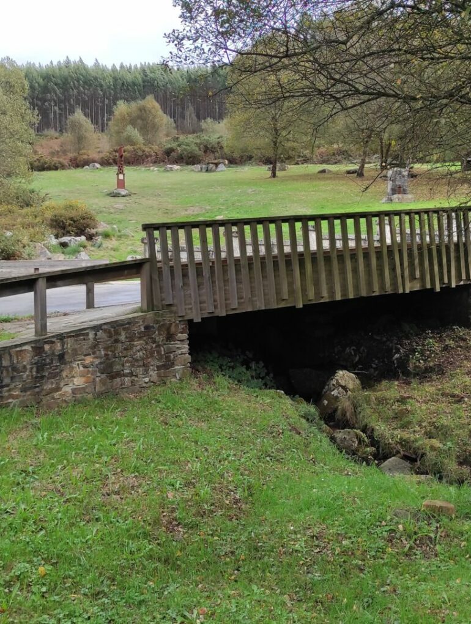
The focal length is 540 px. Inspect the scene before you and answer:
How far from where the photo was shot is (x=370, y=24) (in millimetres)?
5309

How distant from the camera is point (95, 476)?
5.27 m

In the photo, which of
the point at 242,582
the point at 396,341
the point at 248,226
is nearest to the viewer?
the point at 242,582

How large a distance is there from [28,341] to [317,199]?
24044 millimetres

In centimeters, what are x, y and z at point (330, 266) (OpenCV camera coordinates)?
(168, -81, 959)

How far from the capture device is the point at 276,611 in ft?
12.6

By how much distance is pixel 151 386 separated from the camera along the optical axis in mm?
7930

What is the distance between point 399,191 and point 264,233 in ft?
59.1

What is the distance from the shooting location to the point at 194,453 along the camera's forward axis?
609 cm

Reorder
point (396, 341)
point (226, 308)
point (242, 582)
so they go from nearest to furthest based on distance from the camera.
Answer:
point (242, 582) < point (226, 308) < point (396, 341)

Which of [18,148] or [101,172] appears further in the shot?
[101,172]

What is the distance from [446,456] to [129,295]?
7704 millimetres

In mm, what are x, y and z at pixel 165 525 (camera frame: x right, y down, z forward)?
(-623, 1897, 4812)

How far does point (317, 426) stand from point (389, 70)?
4888 millimetres

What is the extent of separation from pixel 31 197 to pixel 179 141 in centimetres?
3256

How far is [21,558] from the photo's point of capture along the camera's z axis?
407cm

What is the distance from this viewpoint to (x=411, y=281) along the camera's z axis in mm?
10344

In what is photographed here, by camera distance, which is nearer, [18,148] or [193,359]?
[193,359]

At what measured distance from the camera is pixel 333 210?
939 inches

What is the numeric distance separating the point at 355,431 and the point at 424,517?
2.86 metres

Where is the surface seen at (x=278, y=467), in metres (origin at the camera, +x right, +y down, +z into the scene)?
(0.50, 1.81, 6.30)

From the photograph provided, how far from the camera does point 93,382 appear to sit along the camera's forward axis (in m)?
7.35
